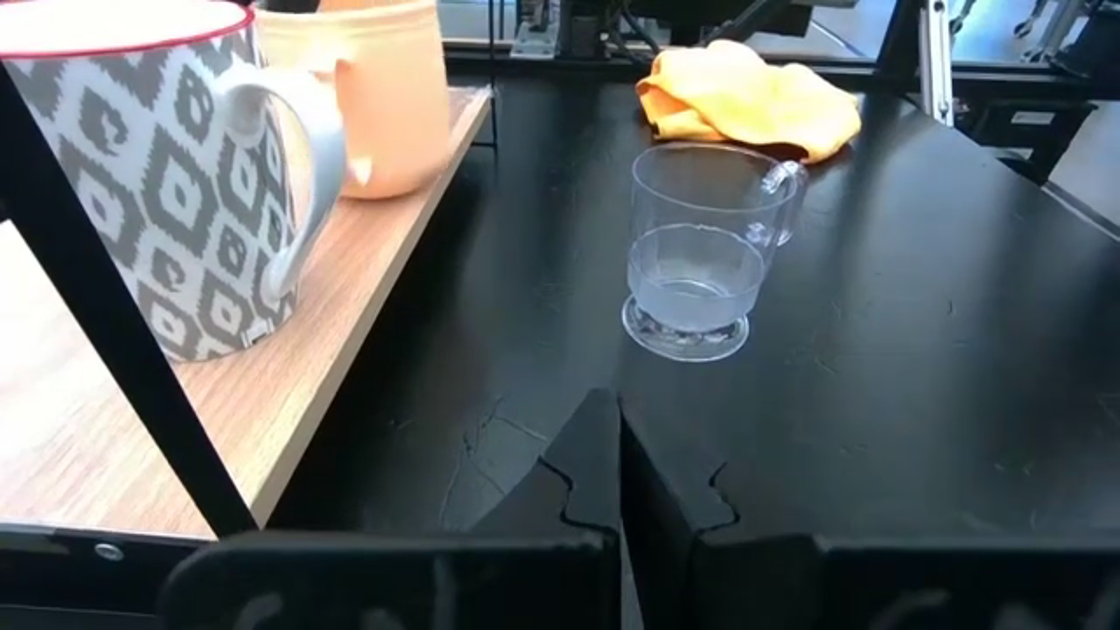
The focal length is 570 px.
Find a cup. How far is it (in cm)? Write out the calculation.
Position in the image: (718, 195)
Edge pixels: (705, 359), (721, 146)
Span in the image = √((721 - 705)² + (359 - 146)²) = 214 px
Actual span ≈ 10.5 cm
Depth = focal length × actual span / span in the image = 570 × 10.5 / 214 = 28.0 cm
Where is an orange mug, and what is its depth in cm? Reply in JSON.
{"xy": [371, 49], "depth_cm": 25.5}
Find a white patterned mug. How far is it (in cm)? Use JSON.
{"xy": [146, 81], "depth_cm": 14.3}
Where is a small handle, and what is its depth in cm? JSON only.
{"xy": [247, 84], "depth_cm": 16.0}
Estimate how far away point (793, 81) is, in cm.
54.3
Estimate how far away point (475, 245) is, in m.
0.355
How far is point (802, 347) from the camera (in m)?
0.289
